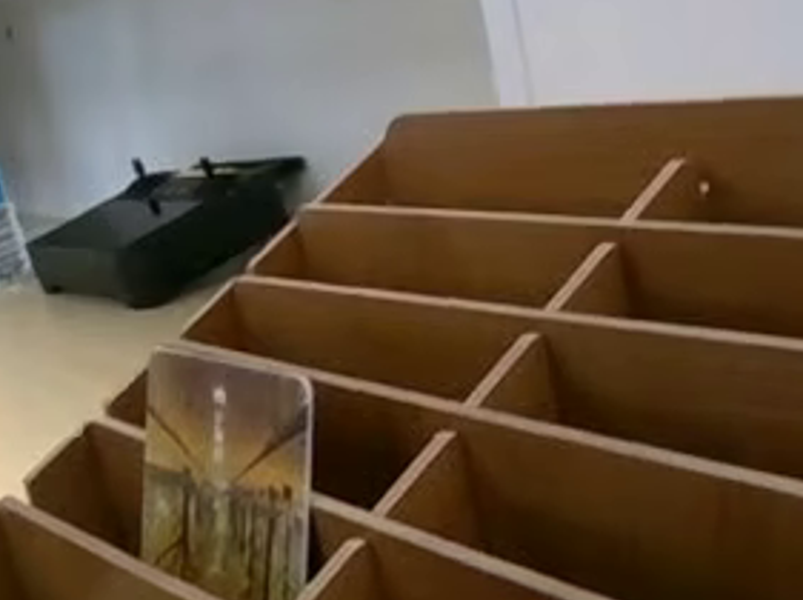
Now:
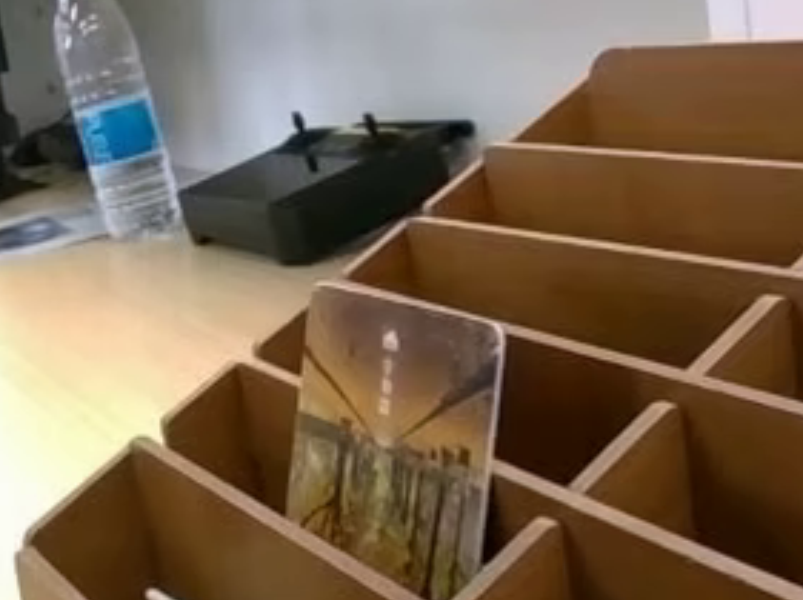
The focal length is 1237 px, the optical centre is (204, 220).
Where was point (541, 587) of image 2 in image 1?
[354, 598]
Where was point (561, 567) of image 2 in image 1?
[369, 579]
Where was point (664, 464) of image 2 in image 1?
[448, 485]
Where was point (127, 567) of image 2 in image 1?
out of view
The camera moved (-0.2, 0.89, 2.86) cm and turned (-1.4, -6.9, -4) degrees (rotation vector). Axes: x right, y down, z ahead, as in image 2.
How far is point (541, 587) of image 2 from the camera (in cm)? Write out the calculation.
Match in image 1: (354, 598)
Lens distortion: small
With the camera's turn undone = (354, 598) rotated by (1.4, 6.9, 4) degrees = (480, 588)
Shift in x = 480 - 541 = -61 px
Pixels from centre = 480 - 204 = 276 px
Depth = (focal length * move right - pixels from centre * move ahead) / shift = (1237 * (-0.2) - 276 * 2.86) / (-61) = (-247.4 - 789.36) / (-61) = -1036.76 / (-61) = 17.0 cm
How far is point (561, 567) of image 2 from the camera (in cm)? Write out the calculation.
Match in image 1: (369, 579)
Lens distortion: small
With the camera's turn undone = (369, 579) rotated by (1.4, 6.9, 4) degrees = (497, 570)
Shift in x = 497 - 561 = -64 px
Pixels from centre = 497 - 204 = 293 px
Depth = (focal length * move right - pixels from centre * move ahead) / shift = (1237 * (-0.2) - 293 * 2.86) / (-64) = (-247.4 - 837.98) / (-64) = -1085.38 / (-64) = 17.0 cm
